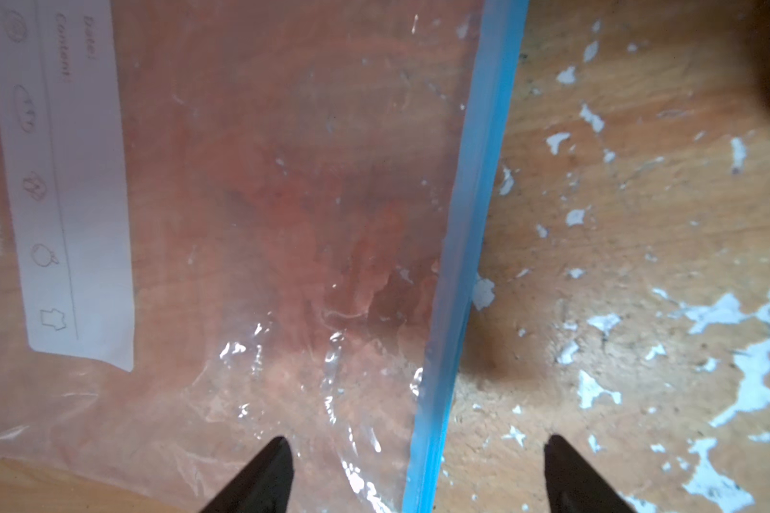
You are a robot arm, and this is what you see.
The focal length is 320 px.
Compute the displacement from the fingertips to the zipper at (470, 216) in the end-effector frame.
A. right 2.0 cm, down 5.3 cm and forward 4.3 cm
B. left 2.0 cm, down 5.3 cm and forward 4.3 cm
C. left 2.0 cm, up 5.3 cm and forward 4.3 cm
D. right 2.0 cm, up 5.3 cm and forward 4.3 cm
D
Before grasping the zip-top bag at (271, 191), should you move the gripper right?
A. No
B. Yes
A
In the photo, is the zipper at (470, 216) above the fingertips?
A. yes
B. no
A
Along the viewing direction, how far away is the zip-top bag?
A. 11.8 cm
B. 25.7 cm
A
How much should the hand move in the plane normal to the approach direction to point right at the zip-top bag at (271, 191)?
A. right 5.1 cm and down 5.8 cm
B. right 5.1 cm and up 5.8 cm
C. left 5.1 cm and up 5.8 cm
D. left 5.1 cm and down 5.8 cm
C
